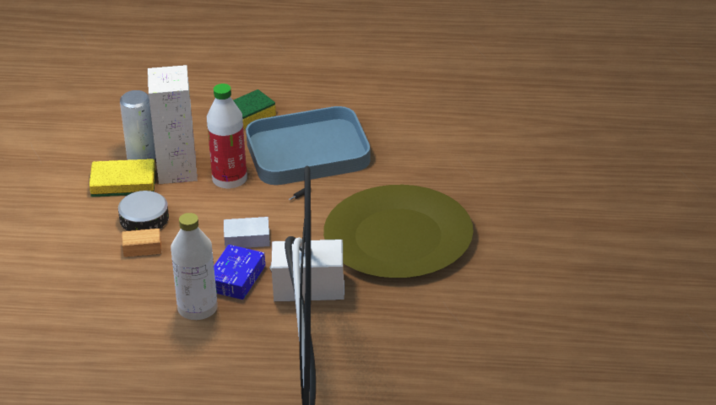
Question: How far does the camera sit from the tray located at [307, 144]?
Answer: about 3.41 m

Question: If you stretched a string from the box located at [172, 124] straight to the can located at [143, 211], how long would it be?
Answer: about 0.16 m

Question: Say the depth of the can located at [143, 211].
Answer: about 3.22 m

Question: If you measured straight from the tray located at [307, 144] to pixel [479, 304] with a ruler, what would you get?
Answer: about 0.53 m

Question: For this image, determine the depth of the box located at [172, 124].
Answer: about 3.26 m

